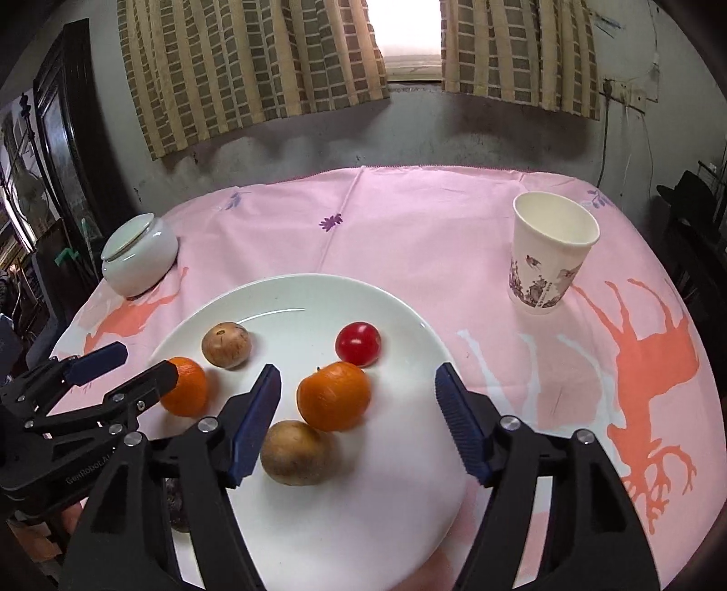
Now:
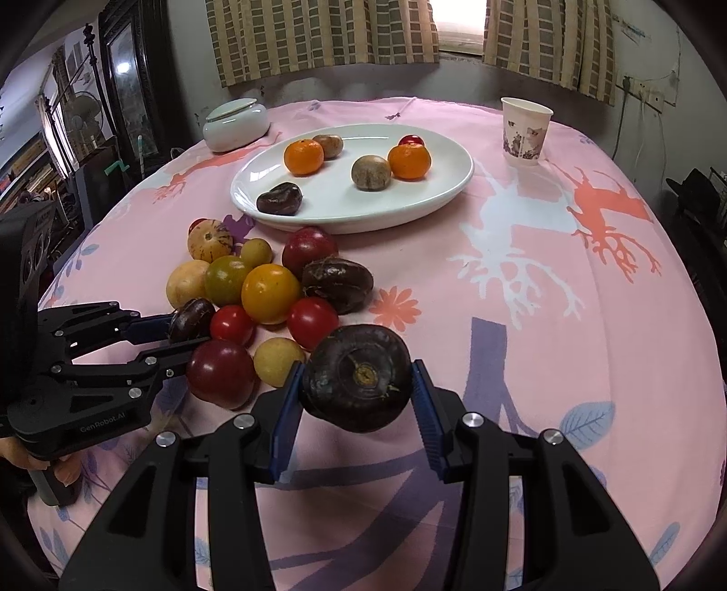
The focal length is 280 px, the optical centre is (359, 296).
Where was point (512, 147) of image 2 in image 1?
[527, 294]
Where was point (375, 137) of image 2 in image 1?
[300, 308]
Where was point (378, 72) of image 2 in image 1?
[319, 119]
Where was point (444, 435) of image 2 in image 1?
on the gripper
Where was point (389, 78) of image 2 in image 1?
[332, 125]
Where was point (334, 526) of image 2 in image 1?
out of view
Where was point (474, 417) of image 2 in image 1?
on the gripper
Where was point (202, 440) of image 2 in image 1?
on the gripper
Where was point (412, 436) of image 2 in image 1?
out of view
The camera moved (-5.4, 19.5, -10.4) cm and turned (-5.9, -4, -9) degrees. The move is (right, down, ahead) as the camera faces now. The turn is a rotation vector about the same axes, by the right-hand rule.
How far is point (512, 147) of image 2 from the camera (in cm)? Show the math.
Match in image 1: (527, 294)
Lens distortion: too large to triangulate
Estimated depth ~ 29.0 cm
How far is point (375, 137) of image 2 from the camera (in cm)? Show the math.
Match in image 1: (300, 308)
Lens distortion: too large to triangulate
Estimated depth ~ 33.7 cm
